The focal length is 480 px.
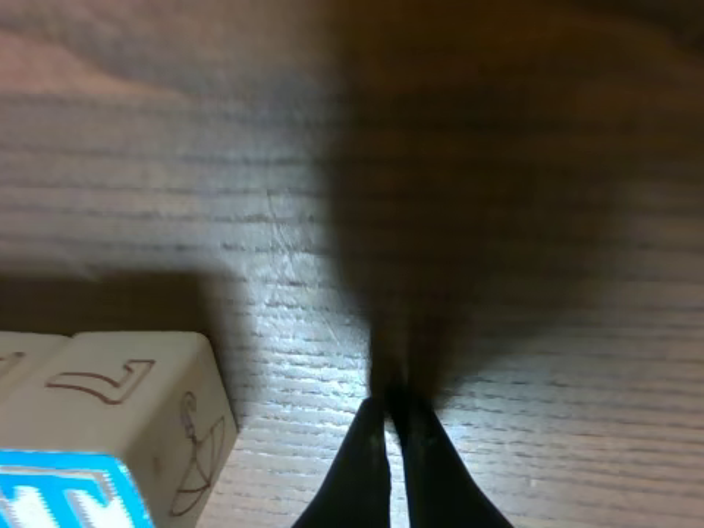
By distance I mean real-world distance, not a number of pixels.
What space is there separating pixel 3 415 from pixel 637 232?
107 millimetres

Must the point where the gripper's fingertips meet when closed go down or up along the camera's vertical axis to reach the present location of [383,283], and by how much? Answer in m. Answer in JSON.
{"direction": "up", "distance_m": 0.031}

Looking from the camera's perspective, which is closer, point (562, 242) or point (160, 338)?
point (562, 242)

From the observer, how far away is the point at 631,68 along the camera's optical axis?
62mm

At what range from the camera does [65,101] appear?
0.258ft

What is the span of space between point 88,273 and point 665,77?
0.333 ft

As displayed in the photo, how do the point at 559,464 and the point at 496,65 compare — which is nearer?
the point at 496,65

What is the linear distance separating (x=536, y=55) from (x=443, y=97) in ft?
0.045

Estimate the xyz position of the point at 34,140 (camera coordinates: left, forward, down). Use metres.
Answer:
(0.053, 0.082, -0.021)

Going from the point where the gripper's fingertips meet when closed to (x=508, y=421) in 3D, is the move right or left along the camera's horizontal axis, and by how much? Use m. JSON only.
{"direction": "right", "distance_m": 0.026}

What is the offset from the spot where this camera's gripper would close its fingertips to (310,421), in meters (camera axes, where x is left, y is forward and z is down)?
(0.014, 0.006, -0.001)

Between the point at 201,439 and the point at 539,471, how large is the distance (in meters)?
0.068

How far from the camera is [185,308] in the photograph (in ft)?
0.306

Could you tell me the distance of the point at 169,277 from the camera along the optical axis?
0.091 metres

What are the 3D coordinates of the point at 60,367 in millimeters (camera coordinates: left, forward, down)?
(53, 90, 19)

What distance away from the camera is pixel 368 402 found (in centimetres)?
9.1

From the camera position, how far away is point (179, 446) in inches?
3.38

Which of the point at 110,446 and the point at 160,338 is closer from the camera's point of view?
the point at 110,446

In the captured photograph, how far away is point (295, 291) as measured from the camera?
87 millimetres

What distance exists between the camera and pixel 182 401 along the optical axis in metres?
0.087

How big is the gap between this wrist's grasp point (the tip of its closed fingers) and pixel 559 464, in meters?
0.038

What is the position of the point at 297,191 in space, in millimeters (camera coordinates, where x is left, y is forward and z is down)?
(9, 79, -12)

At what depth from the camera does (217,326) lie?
0.094 m

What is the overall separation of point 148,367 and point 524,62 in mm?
80
